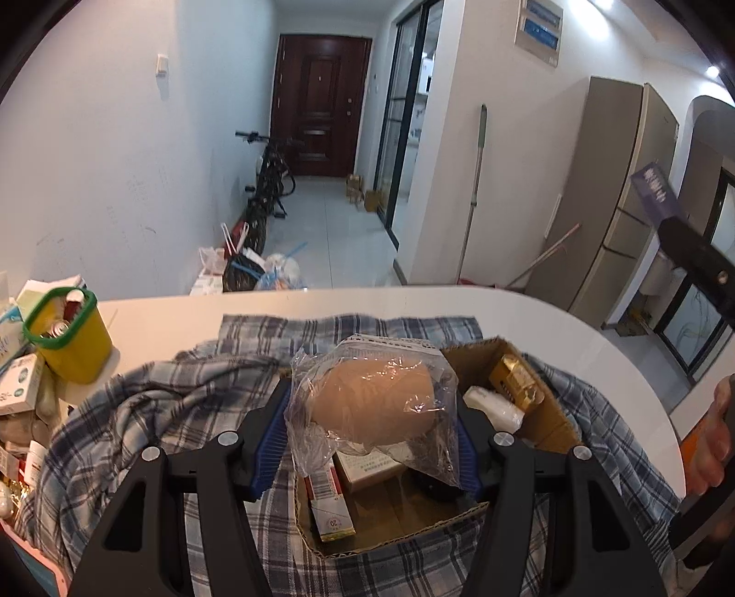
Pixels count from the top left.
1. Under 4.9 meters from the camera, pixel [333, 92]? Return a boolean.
true
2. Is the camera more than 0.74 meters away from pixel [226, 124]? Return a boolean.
true
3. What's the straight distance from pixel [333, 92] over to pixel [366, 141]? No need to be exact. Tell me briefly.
Looks like 0.9 meters.
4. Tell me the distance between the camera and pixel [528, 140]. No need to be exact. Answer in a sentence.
It's roughly 1.2 meters from the lens.
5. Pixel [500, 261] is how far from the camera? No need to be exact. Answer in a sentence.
It's roughly 1.7 meters from the lens.
